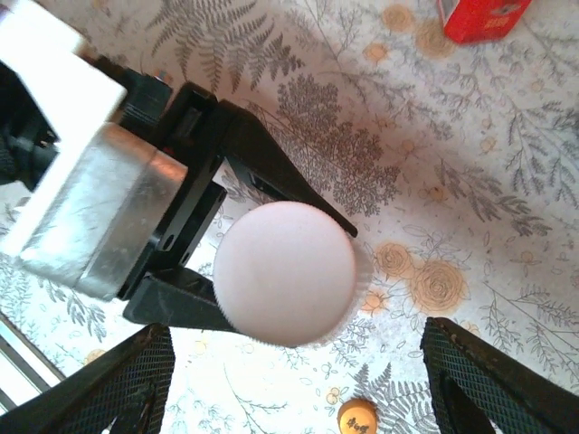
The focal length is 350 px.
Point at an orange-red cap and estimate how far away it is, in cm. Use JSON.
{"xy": [359, 418], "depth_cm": 26.8}
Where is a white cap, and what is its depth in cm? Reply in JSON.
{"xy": [286, 271], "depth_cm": 9.2}
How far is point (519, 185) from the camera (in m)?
0.29
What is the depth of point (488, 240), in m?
0.29
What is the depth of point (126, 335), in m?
0.30
